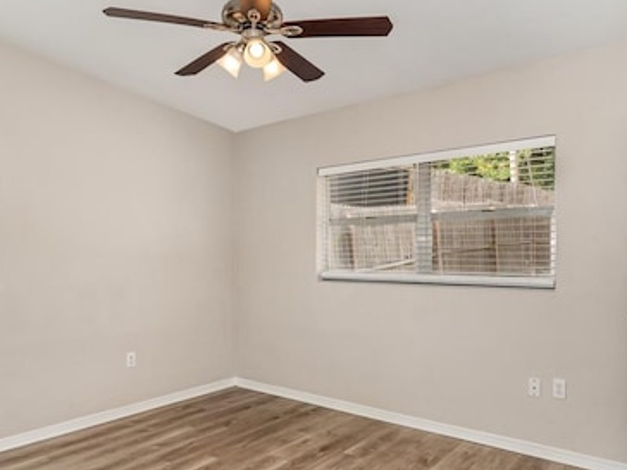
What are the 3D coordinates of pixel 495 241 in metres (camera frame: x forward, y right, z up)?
(3.35, 1.25, -0.05)

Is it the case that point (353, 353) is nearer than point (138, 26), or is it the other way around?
point (138, 26)

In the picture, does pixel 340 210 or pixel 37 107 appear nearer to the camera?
pixel 37 107

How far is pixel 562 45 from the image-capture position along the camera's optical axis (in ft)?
9.69

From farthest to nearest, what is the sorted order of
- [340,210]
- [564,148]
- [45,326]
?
[340,210] > [45,326] > [564,148]

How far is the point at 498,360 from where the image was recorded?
10.5ft

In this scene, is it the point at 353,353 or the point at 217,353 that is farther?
the point at 217,353

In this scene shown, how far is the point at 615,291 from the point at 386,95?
2.12 m

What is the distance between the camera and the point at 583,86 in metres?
2.99

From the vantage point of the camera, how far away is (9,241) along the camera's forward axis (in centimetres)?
343

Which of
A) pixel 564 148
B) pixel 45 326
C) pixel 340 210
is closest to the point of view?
pixel 564 148

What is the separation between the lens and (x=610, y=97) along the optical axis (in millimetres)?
2883

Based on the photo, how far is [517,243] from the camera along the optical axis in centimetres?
324

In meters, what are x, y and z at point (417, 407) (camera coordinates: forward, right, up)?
(3.58, 0.78, -1.29)

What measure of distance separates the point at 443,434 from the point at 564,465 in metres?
0.81

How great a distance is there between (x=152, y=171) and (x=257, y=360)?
1.97m

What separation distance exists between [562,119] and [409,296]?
1574mm

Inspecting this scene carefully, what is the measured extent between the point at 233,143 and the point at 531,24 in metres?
2.98

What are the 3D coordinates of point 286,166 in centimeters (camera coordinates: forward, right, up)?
(454, -23, 61)

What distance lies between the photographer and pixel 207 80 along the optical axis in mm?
3853

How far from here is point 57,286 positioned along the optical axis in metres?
3.66

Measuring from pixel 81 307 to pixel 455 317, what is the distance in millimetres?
2795

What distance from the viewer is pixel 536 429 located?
303 cm
